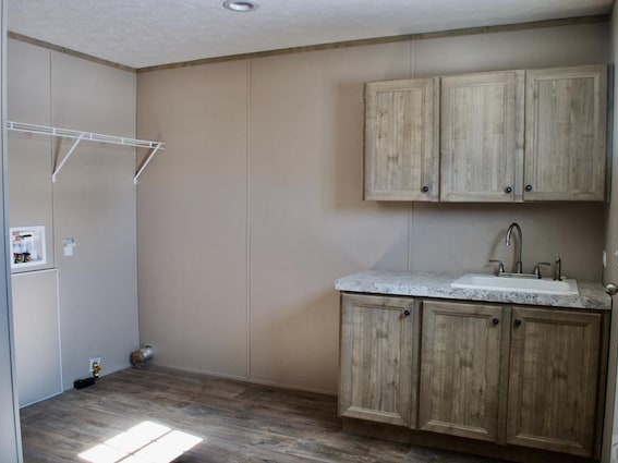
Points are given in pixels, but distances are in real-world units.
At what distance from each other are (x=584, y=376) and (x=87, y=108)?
369 centimetres

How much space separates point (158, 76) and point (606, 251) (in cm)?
346

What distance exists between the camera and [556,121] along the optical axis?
278 cm

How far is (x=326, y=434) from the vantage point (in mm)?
3096

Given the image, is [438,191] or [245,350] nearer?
[438,191]

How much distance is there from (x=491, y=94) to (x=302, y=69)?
1389 mm

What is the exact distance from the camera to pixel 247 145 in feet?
12.8

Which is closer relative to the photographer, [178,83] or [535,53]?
[535,53]

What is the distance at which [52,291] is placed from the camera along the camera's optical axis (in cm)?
364

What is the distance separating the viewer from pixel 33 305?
3.49 m

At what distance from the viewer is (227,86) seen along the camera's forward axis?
397cm

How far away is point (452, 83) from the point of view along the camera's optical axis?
298 centimetres

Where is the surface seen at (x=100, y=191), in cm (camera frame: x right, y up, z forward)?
(-162, 31, 403)

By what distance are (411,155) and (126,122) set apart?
8.03 ft

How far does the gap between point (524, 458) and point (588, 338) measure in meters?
0.74

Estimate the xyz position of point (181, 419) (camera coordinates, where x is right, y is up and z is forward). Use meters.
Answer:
(-0.80, -1.19, 3.26)

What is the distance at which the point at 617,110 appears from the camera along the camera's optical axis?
248 centimetres

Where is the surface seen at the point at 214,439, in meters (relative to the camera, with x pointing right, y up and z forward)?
(-0.55, -1.21, 3.00)

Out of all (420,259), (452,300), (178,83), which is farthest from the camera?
(178,83)

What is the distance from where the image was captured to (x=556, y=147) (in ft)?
9.15

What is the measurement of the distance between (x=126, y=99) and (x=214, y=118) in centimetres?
81

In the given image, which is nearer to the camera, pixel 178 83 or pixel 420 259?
pixel 420 259

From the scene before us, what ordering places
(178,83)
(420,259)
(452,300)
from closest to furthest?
(452,300) < (420,259) < (178,83)
